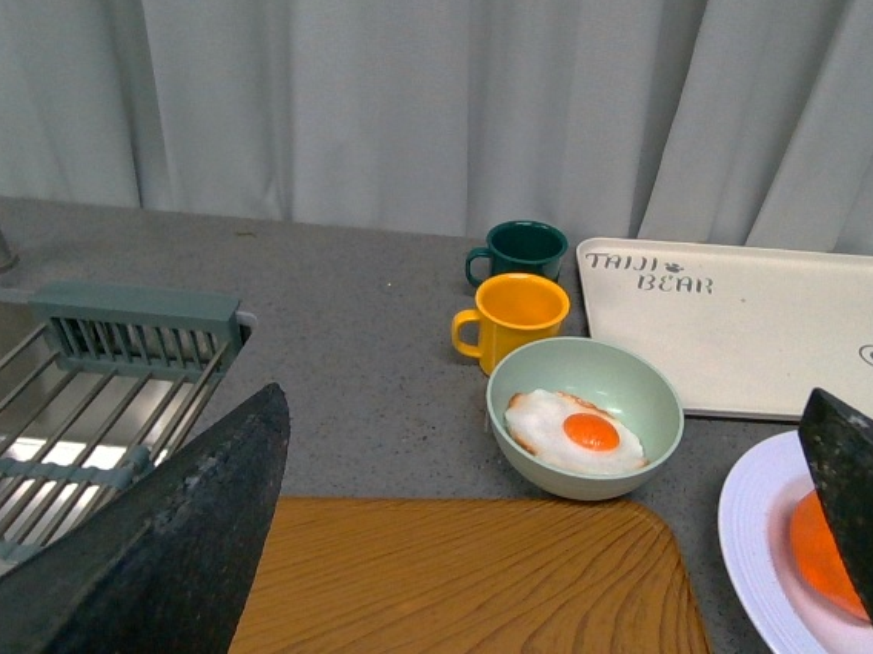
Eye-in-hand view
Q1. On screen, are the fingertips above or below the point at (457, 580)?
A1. above

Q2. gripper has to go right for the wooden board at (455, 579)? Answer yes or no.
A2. no

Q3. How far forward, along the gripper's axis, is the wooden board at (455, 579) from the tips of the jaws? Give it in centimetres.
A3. around 14.7 centimetres

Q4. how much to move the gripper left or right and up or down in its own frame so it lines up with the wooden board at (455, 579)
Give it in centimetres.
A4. left: 2.6 centimetres and down: 25.5 centimetres

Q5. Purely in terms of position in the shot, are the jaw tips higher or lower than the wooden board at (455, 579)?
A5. higher

